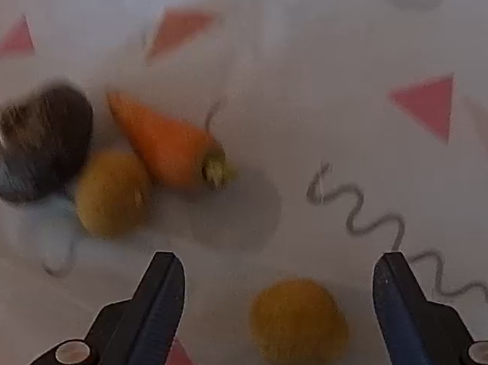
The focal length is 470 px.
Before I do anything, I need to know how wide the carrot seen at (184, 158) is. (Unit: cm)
approximately 2.0 cm

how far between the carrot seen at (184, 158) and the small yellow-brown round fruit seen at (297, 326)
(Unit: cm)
approximately 6.0 cm

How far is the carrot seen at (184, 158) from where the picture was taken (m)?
approximately 0.139 m

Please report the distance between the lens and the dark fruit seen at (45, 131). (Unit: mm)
approximately 130 mm

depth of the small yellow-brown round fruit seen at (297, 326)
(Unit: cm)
approximately 11.1 cm

